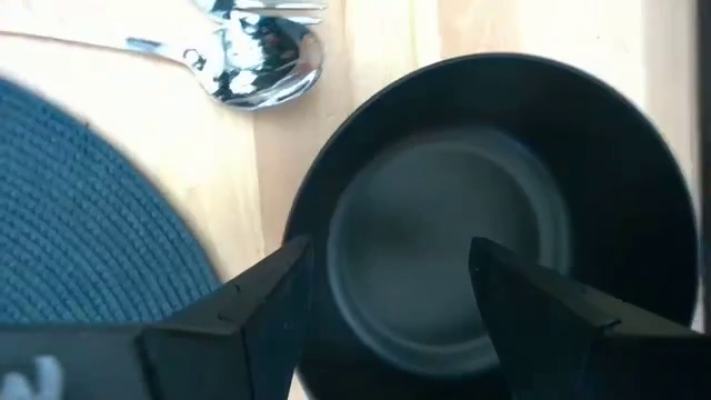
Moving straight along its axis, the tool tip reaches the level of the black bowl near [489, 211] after 3.6 in.
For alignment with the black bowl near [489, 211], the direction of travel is right.
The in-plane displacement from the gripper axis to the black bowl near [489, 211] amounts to 2.6 in right and 0.9 in down.
